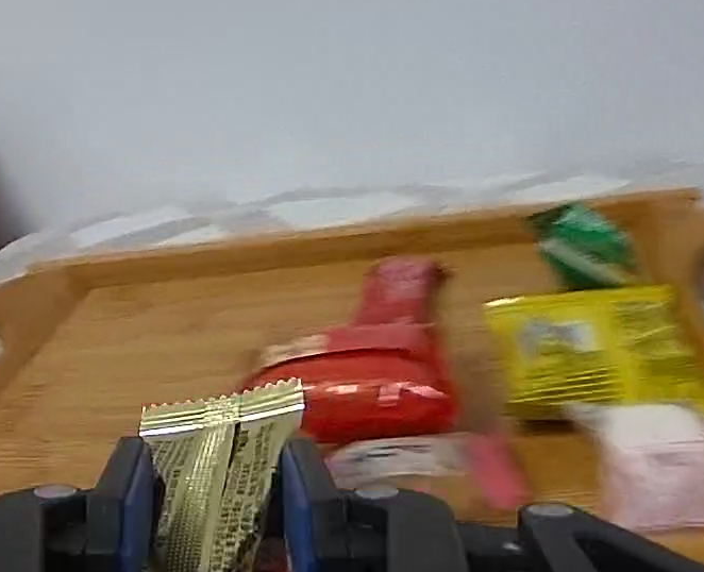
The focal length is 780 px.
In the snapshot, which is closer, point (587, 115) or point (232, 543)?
point (232, 543)

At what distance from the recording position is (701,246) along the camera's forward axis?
1.023 feet

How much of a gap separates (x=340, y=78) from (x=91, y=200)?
0.848 ft

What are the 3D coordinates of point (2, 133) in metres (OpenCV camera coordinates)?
(-0.324, -0.144, 0.683)

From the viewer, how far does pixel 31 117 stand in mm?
672

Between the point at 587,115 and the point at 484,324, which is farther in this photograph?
the point at 587,115

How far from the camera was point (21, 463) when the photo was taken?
0.929 ft

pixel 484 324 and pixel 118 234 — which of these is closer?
pixel 484 324

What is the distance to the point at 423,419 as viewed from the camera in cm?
23.8

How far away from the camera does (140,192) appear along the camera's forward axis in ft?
2.267

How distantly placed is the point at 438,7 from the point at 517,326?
1.247 ft

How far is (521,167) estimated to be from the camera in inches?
25.03

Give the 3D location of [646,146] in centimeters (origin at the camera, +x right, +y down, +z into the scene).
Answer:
(24.4, -11.1, 61.4)

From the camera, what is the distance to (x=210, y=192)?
68.2 cm

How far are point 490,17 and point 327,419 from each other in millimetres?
442

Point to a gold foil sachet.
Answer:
(214, 499)

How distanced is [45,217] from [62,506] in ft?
2.230

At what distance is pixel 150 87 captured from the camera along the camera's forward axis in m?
0.648
